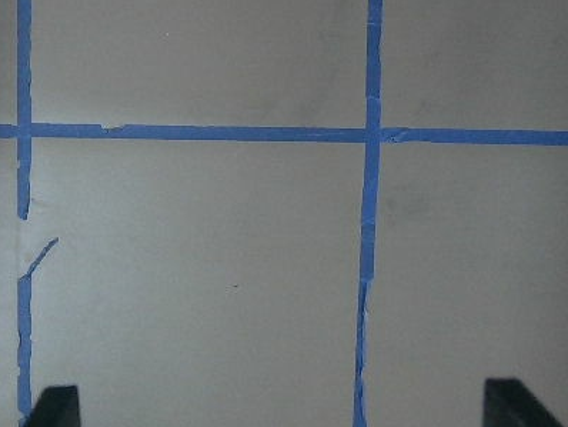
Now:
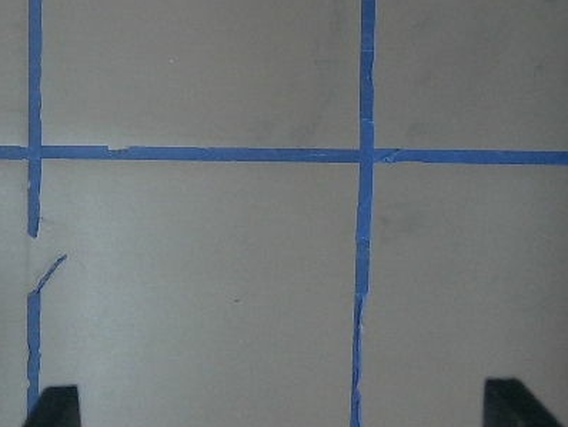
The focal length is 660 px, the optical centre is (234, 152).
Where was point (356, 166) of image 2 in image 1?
[362, 146]
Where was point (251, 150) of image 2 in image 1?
[252, 129]
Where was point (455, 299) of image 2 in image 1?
[465, 285]
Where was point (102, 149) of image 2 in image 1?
[95, 127]
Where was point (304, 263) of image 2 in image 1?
[307, 247]
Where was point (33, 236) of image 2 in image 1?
[23, 218]
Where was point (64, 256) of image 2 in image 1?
[56, 239]
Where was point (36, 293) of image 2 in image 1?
[27, 278]
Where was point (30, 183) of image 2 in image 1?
[20, 163]
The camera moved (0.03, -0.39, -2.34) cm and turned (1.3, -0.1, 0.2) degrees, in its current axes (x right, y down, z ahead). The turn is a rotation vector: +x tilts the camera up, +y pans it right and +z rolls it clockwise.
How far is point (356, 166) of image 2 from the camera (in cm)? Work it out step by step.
Same point in image 1: (362, 146)
Lens distortion: small
With the camera's turn undone = (362, 146) rotated by (-1.3, 0.1, -0.2) degrees = (363, 161)
Shift in x = 363 - 356 = 7 px, too small to triangulate
Depth: about 49.0 cm
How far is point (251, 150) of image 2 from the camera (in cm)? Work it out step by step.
Same point in image 1: (252, 129)
Lens distortion: small
With the camera's turn undone = (252, 129) rotated by (-1.3, 0.1, -0.2) degrees = (253, 144)
Shift in y = 144 - 150 = -6 px, too small to triangulate
Depth: about 49.2 cm
